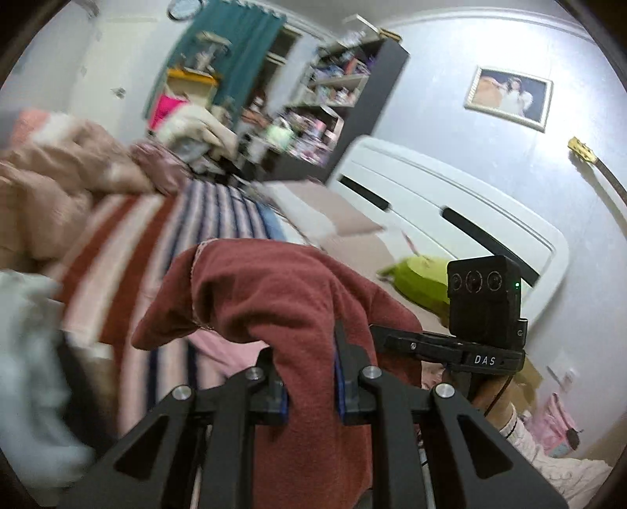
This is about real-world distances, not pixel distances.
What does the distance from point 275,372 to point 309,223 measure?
104.5cm

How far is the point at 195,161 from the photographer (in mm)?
1557

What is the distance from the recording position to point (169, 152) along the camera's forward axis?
811mm

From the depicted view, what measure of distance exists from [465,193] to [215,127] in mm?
1700

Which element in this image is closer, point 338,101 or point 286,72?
point 338,101

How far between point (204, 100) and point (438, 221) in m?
2.596

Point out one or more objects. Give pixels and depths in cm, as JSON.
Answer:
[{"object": "white headboard", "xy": [450, 219], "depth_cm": 91.0}, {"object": "green plush toy", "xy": [415, 282], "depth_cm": 70.1}, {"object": "dark bookshelf", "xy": [333, 98], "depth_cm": 167.5}, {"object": "bed", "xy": [164, 235], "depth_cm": 64.4}]

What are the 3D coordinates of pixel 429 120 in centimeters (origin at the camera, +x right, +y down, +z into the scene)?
(71.6, -89.2, 115.6)

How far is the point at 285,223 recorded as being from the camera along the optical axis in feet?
3.759

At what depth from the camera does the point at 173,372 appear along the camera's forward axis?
0.325 metres

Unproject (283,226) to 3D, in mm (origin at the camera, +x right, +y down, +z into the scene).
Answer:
(-133, -177, 1094)

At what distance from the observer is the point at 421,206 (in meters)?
1.039

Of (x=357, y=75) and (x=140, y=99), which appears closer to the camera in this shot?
(x=357, y=75)

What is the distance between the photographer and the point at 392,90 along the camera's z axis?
140.9cm

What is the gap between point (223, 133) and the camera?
1.579m

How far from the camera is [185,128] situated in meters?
1.297

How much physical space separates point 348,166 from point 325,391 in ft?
5.370

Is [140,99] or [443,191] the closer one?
[443,191]
